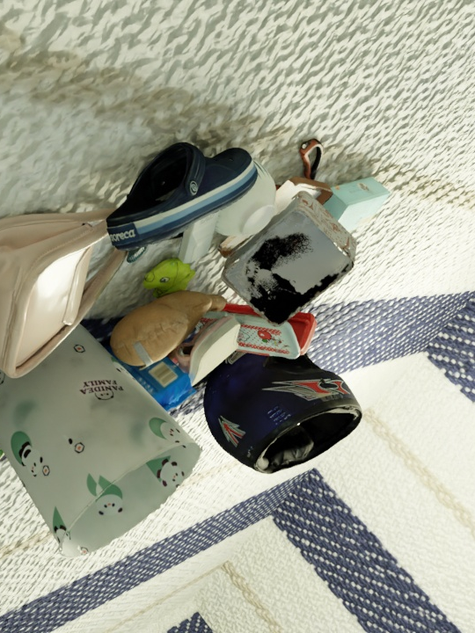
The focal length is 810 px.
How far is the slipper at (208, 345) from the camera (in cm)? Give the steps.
Edges: (184, 368), (238, 321)
True size across the line of sight ≈ 11.0 cm
Size in pixels = sqrt((238 - 184)^2 + (368 - 321)^2) = 72 px
Depth = focal length * true size / size in pixels = 810 * 11.0 / 72 = 123.8 cm
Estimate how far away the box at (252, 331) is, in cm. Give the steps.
Edges: (201, 322), (313, 336)
True size across the line of sight ≈ 18.7 cm
Size in pixels = sqrt((313 - 201)^2 + (336 - 322)^2) = 113 px
Depth = focal length * true size / size in pixels = 810 * 18.7 / 113 = 134.0 cm
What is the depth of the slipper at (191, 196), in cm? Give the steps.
Edges: (107, 232), (247, 152)
True size across the line of sight ≈ 19.5 cm
Size in pixels = sqrt((247 - 107)^2 + (232 - 152)^2) = 161 px
Depth = focal length * true size / size in pixels = 810 * 19.5 / 161 = 98.1 cm
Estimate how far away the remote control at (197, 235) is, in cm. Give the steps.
Edges: (207, 215), (191, 264)
True size across the line of sight ≈ 7.2 cm
Size in pixels = sqrt((207 - 191)^2 + (264 - 215)^2) = 52 px
Depth = focal length * true size / size in pixels = 810 * 7.2 / 52 = 112.2 cm
